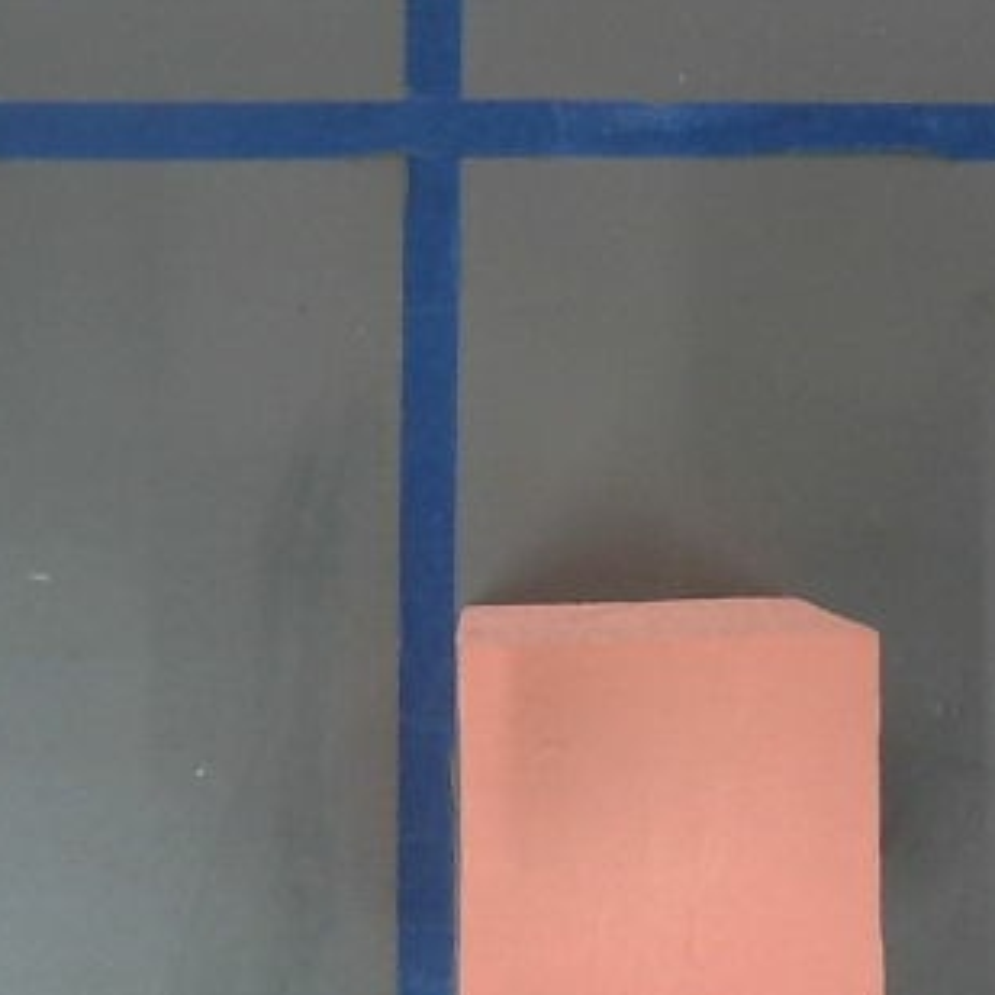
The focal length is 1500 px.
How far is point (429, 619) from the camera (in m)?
0.263
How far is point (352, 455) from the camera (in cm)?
26.2
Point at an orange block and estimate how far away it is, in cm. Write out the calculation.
Location: (671, 858)
Edges: (462, 847), (877, 840)
Size in pixels = √((877 − 462)² + (847 − 840)²) = 415 px
Real size ≈ 5.8 cm
Distance from the camera = focal length × real size ÷ size in pixels = 1500 × 5.8 ÷ 415 = 21.0 cm
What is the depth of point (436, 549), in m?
0.263
